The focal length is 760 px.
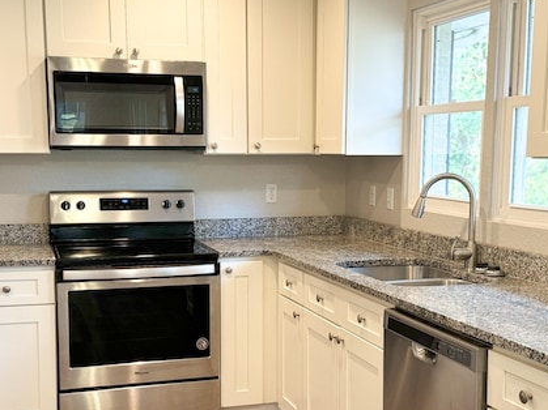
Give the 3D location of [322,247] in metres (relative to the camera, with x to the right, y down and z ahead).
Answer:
(0.24, 0.21, 3.77)

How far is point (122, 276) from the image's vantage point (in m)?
3.41

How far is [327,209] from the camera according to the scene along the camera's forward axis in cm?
438

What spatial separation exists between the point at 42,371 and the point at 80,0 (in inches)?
67.9

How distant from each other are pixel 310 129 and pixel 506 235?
1391 millimetres

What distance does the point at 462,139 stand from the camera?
3378mm

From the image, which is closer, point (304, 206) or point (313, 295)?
point (313, 295)

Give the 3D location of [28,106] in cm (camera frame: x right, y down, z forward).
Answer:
(-115, -46, 359)

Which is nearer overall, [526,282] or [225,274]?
[526,282]

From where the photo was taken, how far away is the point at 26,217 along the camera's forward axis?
12.7ft

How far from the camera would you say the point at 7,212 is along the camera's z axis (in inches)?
151

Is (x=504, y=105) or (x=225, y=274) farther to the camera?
(x=225, y=274)

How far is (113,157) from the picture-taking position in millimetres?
3981

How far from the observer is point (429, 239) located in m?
3.46

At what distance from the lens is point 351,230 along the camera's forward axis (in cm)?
429

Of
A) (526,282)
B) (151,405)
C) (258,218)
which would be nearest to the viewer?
(526,282)

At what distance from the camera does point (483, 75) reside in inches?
127

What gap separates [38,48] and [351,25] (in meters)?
1.46

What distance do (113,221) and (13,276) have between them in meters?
0.67

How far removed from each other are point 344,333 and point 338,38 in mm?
1501

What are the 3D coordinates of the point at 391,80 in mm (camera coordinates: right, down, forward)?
(565, -598, 3708)

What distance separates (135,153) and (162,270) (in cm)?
82

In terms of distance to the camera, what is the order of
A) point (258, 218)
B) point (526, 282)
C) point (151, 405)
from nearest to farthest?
point (526, 282) < point (151, 405) < point (258, 218)
